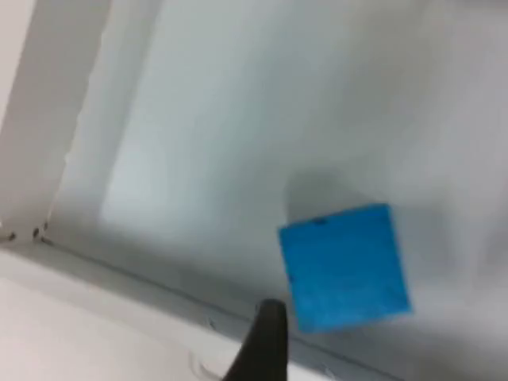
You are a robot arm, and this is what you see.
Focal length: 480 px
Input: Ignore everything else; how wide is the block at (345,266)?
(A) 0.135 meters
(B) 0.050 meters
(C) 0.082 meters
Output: B
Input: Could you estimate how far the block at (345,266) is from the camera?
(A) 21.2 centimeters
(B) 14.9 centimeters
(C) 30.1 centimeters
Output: A
